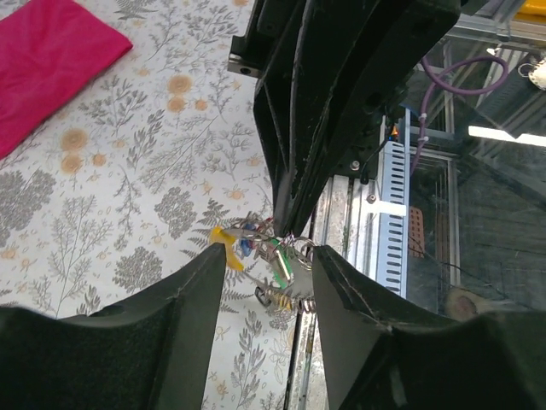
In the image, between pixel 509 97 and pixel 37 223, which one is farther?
pixel 509 97

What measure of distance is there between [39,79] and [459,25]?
28.94 inches

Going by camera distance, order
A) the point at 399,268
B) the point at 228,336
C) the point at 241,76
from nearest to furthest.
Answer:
the point at 228,336 → the point at 399,268 → the point at 241,76

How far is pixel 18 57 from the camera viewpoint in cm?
52.2

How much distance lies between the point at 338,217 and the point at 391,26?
36.3 centimetres

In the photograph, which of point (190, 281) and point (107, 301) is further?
point (107, 301)

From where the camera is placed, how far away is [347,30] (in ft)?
0.37

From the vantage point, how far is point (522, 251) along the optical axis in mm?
456

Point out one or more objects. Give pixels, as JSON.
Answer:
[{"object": "blue tag", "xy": [247, 249]}, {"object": "yellow tag", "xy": [223, 239]}]

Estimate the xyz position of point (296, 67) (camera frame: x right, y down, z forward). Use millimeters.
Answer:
(8, -54, 124)

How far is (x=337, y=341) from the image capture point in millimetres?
95

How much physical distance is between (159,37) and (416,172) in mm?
490

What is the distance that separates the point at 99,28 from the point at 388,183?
540 millimetres

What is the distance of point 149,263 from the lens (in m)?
0.43

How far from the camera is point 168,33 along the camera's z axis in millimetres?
580

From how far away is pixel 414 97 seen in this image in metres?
0.55

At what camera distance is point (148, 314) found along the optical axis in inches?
2.72

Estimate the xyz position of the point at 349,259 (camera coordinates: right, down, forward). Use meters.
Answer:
(0.099, 0.066, 0.441)
